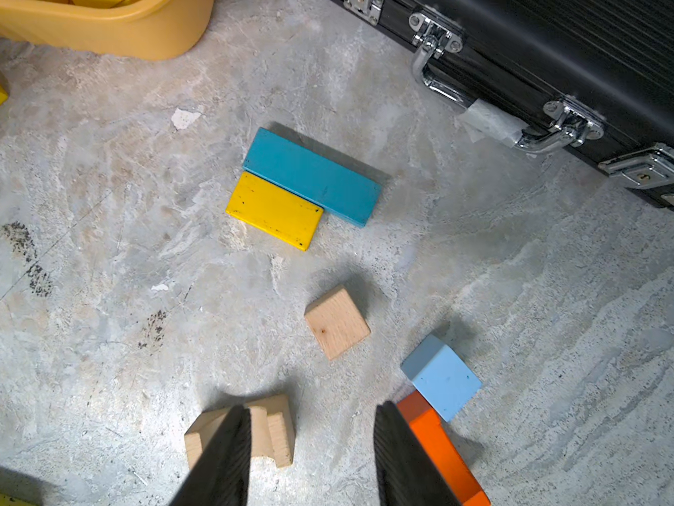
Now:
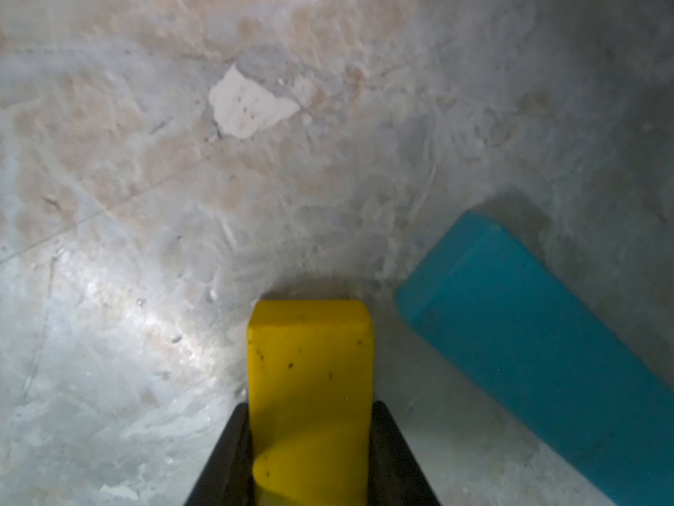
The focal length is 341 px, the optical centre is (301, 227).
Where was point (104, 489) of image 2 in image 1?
[153, 287]
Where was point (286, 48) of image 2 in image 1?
[192, 98]
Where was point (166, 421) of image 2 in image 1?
[175, 246]
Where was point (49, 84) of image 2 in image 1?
[119, 130]
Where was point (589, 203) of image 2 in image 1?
[309, 114]
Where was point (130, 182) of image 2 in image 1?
[149, 154]
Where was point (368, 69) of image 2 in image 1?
[219, 96]
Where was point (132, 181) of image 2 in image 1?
[150, 153]
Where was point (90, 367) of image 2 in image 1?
[142, 229]
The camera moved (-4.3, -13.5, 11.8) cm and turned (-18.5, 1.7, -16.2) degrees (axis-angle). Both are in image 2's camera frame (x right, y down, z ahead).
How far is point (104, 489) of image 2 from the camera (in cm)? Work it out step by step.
Match in image 1: (153, 287)
Lens distortion: small, but non-square pixels can throw off triangulation
Depth ≈ 10.0 cm
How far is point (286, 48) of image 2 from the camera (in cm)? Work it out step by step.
Match in image 1: (192, 98)
Lens distortion: small, but non-square pixels can throw off triangulation
Depth ≈ 7.7 cm
